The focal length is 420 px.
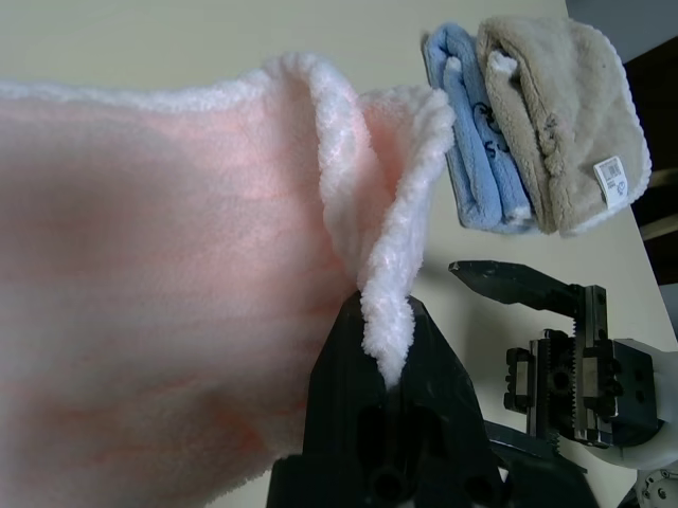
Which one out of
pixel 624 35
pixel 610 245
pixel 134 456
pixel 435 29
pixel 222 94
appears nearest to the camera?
pixel 134 456

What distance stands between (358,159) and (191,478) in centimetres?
10.8

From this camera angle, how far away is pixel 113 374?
0.413 feet

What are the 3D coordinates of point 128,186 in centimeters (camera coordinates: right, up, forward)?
(-7.3, 2.4, 14.3)

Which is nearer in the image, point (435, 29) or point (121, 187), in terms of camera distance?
point (121, 187)

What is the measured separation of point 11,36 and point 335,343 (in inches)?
7.39

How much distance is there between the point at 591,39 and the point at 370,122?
1.015 ft

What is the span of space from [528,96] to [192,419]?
0.29 metres

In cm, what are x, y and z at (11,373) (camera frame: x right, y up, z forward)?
(-9.3, -3.3, 11.6)

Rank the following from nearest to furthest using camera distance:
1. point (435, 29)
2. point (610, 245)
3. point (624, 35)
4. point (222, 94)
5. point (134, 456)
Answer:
point (134, 456)
point (222, 94)
point (435, 29)
point (610, 245)
point (624, 35)

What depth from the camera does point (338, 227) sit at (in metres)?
0.12

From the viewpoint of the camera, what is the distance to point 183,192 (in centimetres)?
14.9

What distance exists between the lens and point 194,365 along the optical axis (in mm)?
131

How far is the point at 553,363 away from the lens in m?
0.23

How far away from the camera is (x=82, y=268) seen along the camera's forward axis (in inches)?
5.17

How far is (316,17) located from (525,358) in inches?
9.96

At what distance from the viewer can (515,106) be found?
290 millimetres

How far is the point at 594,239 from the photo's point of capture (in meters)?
0.45

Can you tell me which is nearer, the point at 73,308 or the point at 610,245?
the point at 73,308

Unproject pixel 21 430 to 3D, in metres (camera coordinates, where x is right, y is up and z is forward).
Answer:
(-0.087, -0.048, 0.113)

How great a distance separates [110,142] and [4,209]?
0.126 ft

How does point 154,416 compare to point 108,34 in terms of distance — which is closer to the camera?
point 154,416

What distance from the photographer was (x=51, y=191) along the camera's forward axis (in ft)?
0.43
